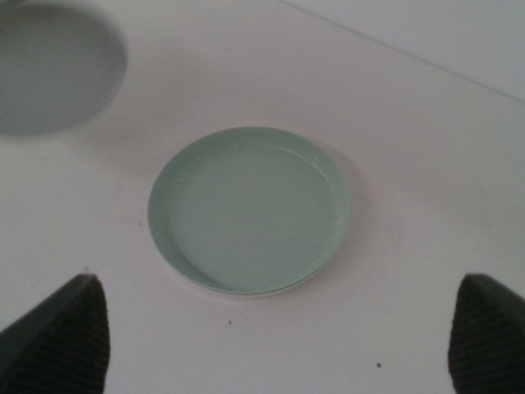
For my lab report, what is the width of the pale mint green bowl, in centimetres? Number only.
18.5
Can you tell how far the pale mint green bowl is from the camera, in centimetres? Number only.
54.7
